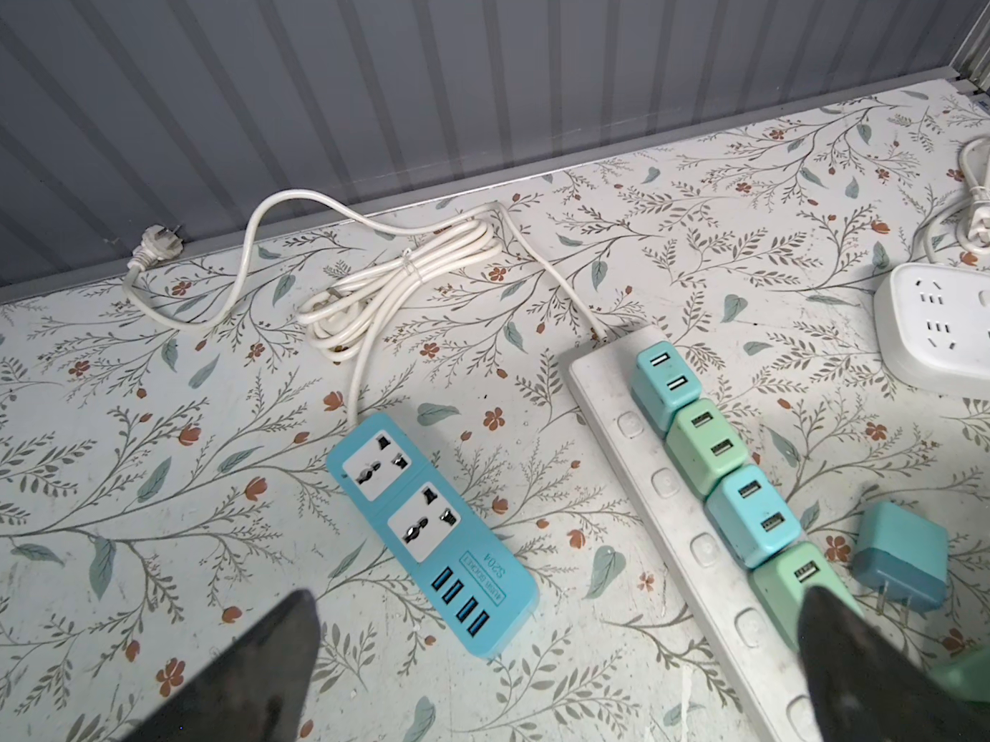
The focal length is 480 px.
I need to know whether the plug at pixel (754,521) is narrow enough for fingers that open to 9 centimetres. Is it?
yes

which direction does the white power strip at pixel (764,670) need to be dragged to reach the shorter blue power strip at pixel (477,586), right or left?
left

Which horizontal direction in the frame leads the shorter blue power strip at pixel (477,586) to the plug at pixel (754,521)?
right

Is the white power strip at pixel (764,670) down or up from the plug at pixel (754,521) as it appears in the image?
down

